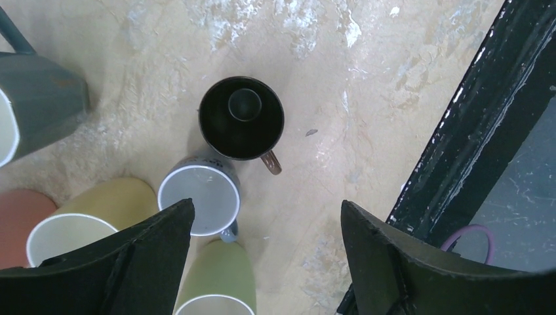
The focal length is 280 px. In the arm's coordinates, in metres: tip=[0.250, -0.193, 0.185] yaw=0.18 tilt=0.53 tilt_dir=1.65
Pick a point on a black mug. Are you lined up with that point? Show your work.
Black mug: pixel (240, 109)
Spot straight below the gripper: (265, 155)
Offset right in the picture ≈ -0.026 m
Offset up in the picture ≈ 0.027 m
Picture right, in the arm's axes = (cos(yaw), sin(yaw)) = (cos(0.18), sin(0.18)) = (0.984, 0.179)
Picture up, in the arm's axes = (-sin(yaw), cos(yaw)) = (-0.179, 0.984)
Move = offset right × picture right + offset up × picture up = -0.026 × (0.984, 0.179) + 0.027 × (-0.179, 0.984) = (-0.030, 0.022) m
Target = tip + move = (0.250, -0.193) + (-0.030, 0.022) = (0.220, -0.171) m
Length of the move = √((-0.030)² + 0.022²) = 0.037 m
Lined up (within 0.02 m)? 0.037 ≥ 0.02, so no
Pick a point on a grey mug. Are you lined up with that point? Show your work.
Grey mug: pixel (43, 91)
Spot straight below the gripper: (265, 155)
Offset right in the picture ≈ -0.165 m
Offset up in the picture ≈ 0.051 m
Picture right, in the arm's axes = (cos(yaw), sin(yaw)) = (cos(0.18), sin(0.18)) = (0.984, 0.179)
Picture up, in the arm's axes = (-sin(yaw), cos(yaw)) = (-0.179, 0.984)
Move = offset right × picture right + offset up × picture up = -0.165 × (0.984, 0.179) + 0.051 × (-0.179, 0.984) = (-0.171, 0.021) m
Target = tip + move = (0.250, -0.193) + (-0.171, 0.021) = (0.079, -0.172) m
Length of the move = √((-0.171)² + 0.021²) = 0.172 m
Lined up (within 0.02 m)? 0.172 ≥ 0.02, so no
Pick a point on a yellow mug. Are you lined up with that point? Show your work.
Yellow mug: pixel (117, 203)
Spot straight below the gripper: (265, 155)
Offset right in the picture ≈ -0.134 m
Offset up in the picture ≈ -0.047 m
Picture right, in the arm's axes = (cos(yaw), sin(yaw)) = (cos(0.18), sin(0.18)) = (0.984, 0.179)
Picture up, in the arm's axes = (-sin(yaw), cos(yaw)) = (-0.179, 0.984)
Move = offset right × picture right + offset up × picture up = -0.134 × (0.984, 0.179) + (-0.047) × (-0.179, 0.984) = (-0.123, -0.070) m
Target = tip + move = (0.250, -0.193) + (-0.123, -0.070) = (0.127, -0.263) m
Length of the move = √((-0.123)² + (-0.070)²) = 0.142 m
Lined up (within 0.02 m)? 0.142 ≥ 0.02, so no
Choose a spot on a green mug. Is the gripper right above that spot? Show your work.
Green mug: pixel (217, 292)
Spot straight below the gripper: (265, 155)
Offset right in the picture ≈ -0.046 m
Offset up in the picture ≈ -0.129 m
Picture right, in the arm's axes = (cos(yaw), sin(yaw)) = (cos(0.18), sin(0.18)) = (0.984, 0.179)
Picture up, in the arm's axes = (-sin(yaw), cos(yaw)) = (-0.179, 0.984)
Move = offset right × picture right + offset up × picture up = -0.046 × (0.984, 0.179) + (-0.129) × (-0.179, 0.984) = (-0.022, -0.135) m
Target = tip + move = (0.250, -0.193) + (-0.022, -0.135) = (0.228, -0.328) m
Length of the move = √((-0.022)² + (-0.135)²) = 0.137 m
Lined up (within 0.02 m)? 0.137 ≥ 0.02, so no
